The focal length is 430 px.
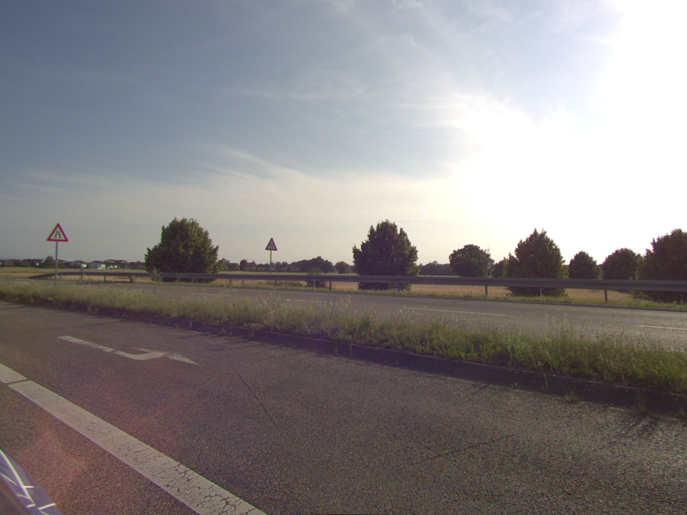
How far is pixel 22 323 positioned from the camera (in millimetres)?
11181

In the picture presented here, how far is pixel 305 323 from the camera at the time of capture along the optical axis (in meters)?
7.87

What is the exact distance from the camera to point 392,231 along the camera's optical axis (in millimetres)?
31275

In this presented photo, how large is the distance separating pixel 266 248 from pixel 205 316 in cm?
1516

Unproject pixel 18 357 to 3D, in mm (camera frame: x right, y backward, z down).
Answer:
(-5263, -7055, 1572)

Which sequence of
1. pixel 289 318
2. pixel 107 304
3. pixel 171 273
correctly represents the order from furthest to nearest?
pixel 171 273, pixel 107 304, pixel 289 318

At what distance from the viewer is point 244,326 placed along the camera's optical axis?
8.77m

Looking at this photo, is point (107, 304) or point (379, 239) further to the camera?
point (379, 239)

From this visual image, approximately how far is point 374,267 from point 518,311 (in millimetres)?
19105

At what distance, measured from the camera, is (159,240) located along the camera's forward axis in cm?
3673

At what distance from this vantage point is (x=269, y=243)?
2521cm

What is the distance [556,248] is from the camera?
32259 mm

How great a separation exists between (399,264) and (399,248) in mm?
1103

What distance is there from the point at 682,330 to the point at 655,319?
65.7 inches

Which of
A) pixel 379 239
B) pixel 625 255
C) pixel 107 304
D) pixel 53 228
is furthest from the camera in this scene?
pixel 625 255

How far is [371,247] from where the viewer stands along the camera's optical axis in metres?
30.7

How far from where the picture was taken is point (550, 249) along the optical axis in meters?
31.8

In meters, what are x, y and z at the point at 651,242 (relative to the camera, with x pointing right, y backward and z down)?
(26.78, -36.71, -1.24)

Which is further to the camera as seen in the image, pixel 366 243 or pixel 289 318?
pixel 366 243

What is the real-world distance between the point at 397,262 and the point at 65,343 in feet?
80.6

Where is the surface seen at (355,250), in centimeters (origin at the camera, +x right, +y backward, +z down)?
(92, -3150, -52)

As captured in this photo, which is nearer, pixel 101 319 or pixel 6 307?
pixel 101 319

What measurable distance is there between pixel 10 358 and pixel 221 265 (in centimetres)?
3205
